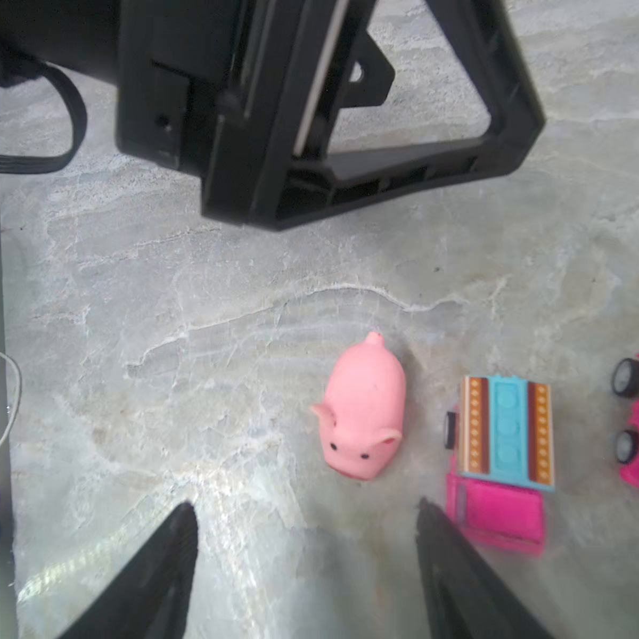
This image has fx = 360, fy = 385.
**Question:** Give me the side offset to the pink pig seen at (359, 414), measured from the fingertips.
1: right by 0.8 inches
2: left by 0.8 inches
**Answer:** 1: right by 0.8 inches

